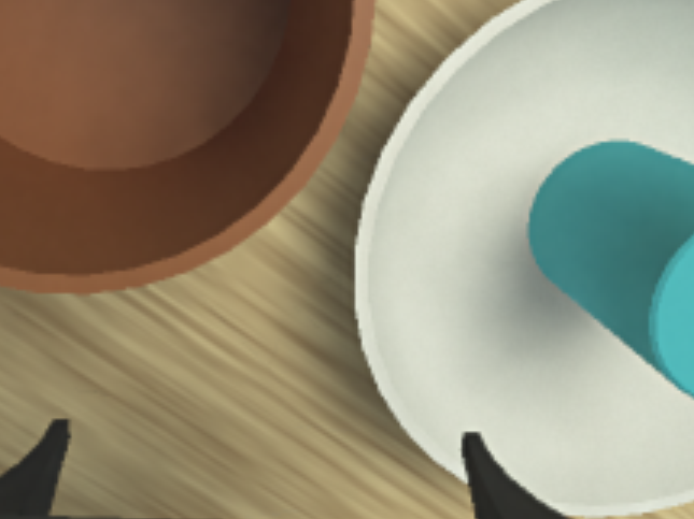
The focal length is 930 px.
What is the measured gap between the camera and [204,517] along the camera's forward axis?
23.9cm

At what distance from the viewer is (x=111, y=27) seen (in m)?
0.194

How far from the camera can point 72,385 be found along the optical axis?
221 millimetres

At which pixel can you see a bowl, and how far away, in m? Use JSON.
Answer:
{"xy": [643, 82], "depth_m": 0.218}

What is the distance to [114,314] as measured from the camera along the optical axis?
0.218m

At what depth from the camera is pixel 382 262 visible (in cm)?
20.4

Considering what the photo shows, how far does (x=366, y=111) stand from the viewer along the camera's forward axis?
21.4 centimetres

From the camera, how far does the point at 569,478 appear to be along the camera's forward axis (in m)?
0.227
